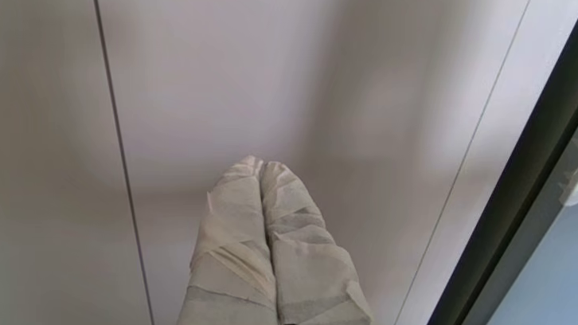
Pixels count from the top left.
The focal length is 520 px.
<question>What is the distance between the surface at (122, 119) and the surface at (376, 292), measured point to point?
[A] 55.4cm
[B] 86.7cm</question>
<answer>[A]</answer>
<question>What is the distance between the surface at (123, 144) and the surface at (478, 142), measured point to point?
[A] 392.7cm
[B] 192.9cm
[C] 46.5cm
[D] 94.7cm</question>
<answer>[C]</answer>
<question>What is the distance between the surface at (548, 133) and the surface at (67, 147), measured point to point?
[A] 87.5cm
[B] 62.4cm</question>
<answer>[B]</answer>
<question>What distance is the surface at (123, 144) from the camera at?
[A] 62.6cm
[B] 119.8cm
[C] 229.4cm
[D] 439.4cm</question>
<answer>[A]</answer>
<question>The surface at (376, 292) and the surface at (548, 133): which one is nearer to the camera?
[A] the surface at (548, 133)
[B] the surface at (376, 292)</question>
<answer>[A]</answer>
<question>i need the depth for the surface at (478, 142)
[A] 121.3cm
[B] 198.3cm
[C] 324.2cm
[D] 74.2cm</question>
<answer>[D]</answer>
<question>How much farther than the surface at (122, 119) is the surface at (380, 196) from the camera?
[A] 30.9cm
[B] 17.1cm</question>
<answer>[B]</answer>
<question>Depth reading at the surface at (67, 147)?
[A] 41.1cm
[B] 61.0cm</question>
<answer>[B]</answer>
